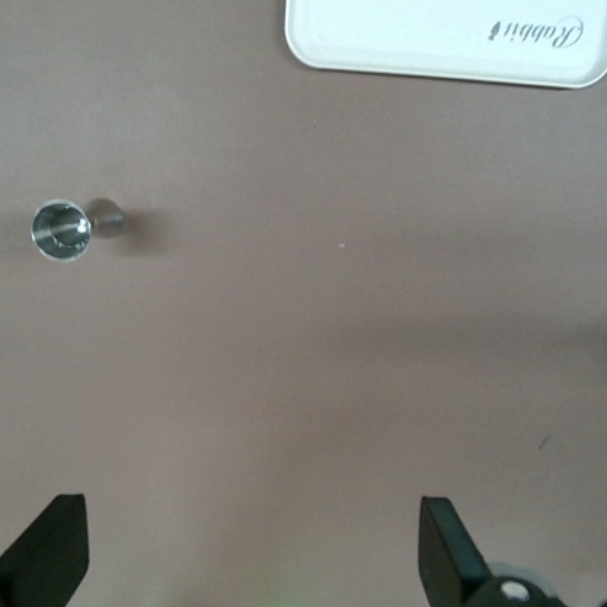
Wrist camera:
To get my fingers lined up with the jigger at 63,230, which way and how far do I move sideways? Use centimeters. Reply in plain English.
The TCP must translate sideways to align with the jigger at 63,230, by 17.4 cm to the left.
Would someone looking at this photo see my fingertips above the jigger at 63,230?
No.
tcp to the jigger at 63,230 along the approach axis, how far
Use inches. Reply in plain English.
The approach depth from the fingertips to the jigger at 63,230 is about 12.0 in.
